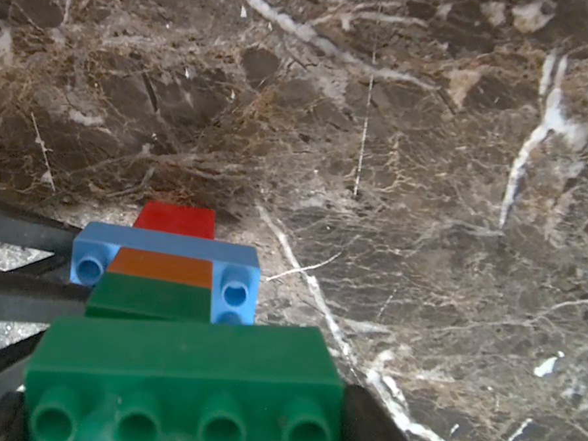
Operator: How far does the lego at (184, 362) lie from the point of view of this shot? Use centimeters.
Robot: 9.2
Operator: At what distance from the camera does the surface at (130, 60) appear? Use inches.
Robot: 7.0
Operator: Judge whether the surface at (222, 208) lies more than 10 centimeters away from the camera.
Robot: Yep.
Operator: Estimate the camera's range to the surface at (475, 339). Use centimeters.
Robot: 24.0
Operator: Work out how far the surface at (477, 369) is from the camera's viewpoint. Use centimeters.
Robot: 24.4
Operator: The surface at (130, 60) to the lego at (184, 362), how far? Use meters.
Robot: 0.135
